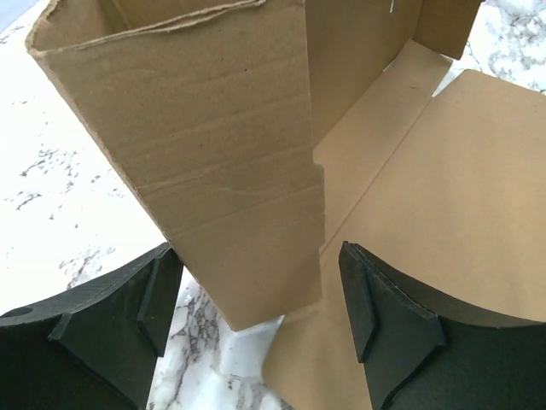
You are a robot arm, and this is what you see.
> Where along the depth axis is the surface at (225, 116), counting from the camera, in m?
I'd estimate 0.089 meters.
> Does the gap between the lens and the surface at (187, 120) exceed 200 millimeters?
no
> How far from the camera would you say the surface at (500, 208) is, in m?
Roughly 0.271 meters from the viewpoint.
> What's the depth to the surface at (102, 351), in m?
0.082 meters or so.
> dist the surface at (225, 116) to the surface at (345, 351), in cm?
Looks like 17.8 centimeters.
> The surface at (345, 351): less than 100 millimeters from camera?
no
